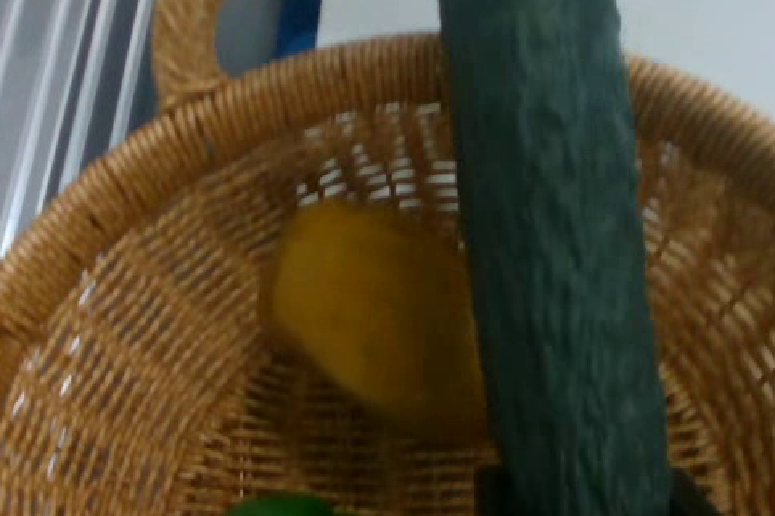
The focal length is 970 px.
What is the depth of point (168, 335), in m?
0.303
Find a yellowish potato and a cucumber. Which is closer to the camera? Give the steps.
Yellowish potato: at (367, 323), depth ≈ 25.4 cm
Cucumber: at (560, 283), depth ≈ 14.4 cm
Depths: 14.4 < 25.4
Answer: cucumber
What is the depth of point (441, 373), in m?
0.247
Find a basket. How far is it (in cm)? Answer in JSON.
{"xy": [52, 489], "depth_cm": 28.7}
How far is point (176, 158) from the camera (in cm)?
28.2
